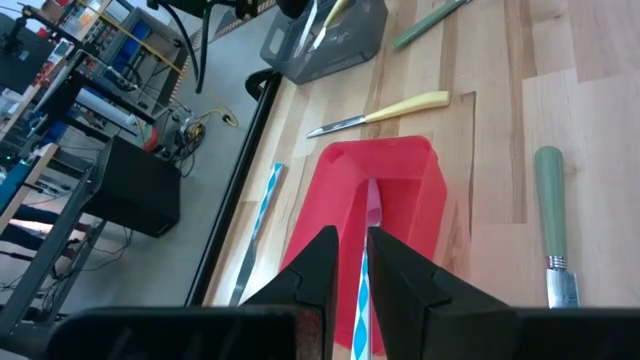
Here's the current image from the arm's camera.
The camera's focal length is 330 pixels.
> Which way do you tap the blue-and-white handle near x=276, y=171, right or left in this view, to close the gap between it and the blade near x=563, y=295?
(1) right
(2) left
1
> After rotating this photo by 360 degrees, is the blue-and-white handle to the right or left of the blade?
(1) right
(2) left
2
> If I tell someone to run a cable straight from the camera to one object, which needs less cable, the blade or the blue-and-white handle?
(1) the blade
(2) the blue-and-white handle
1
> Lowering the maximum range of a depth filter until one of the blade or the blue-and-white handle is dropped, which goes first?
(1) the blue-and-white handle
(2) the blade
1
